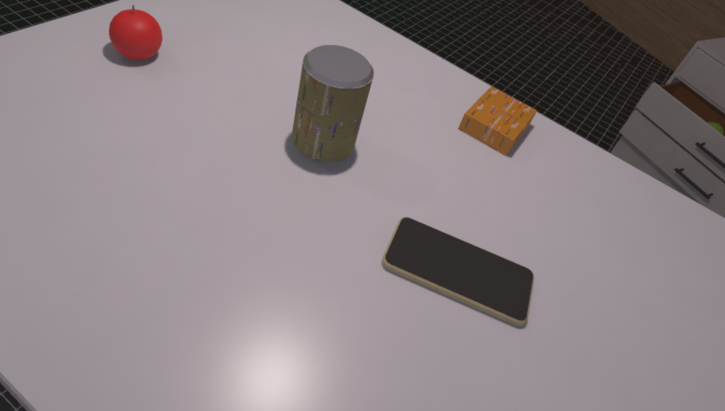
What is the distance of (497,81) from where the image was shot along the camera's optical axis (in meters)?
2.48

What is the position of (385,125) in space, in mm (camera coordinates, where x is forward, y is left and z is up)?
(673, -29, 101)

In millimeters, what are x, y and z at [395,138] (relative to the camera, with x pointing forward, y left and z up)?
(660, -41, 84)

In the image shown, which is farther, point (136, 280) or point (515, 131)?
point (515, 131)

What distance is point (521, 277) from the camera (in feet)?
1.77

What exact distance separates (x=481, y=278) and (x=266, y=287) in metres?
0.21

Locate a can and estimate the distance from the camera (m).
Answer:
[331,102], 0.537 m

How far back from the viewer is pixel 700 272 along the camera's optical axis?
0.61 meters

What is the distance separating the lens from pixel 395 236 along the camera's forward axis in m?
0.54

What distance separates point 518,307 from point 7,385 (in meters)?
0.43

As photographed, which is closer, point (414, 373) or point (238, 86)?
point (414, 373)

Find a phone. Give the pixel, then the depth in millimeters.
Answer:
(461, 271), 527 millimeters

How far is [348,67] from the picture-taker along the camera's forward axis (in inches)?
21.37

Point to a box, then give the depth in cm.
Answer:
[497, 120], 68.6 cm

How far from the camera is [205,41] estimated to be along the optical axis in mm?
711

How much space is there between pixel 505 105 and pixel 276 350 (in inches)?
18.11

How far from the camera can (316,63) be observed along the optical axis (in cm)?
53.6

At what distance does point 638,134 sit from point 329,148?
1655mm

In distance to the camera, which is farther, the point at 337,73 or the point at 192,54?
the point at 192,54

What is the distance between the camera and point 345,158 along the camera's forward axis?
1.993ft
